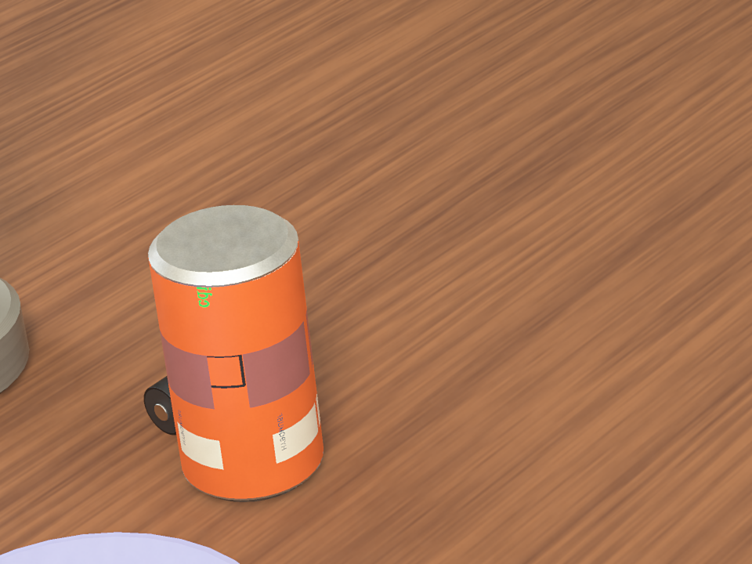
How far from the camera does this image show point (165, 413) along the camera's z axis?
1.10 metres

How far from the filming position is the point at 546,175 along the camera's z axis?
1.30 metres

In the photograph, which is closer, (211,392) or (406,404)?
(211,392)

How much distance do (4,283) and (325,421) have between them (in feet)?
0.62

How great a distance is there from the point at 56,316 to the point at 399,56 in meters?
0.33

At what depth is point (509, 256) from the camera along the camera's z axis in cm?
122.6

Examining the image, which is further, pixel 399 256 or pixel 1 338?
pixel 399 256

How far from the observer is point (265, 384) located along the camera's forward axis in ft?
3.37

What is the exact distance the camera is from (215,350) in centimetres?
101.5

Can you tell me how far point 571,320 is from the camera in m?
1.17

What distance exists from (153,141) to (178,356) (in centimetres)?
36.7

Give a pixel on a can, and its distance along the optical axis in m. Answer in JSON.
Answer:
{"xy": [237, 352], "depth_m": 1.015}

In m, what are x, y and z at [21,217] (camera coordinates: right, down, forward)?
(-0.198, -0.036, 1.309)

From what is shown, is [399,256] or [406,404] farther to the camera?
[399,256]

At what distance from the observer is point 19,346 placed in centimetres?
116.0

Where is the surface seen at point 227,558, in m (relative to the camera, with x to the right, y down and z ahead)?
(-0.063, 0.117, 0.989)

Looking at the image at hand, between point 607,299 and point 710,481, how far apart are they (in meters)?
0.16

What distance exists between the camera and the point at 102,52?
148.5 centimetres
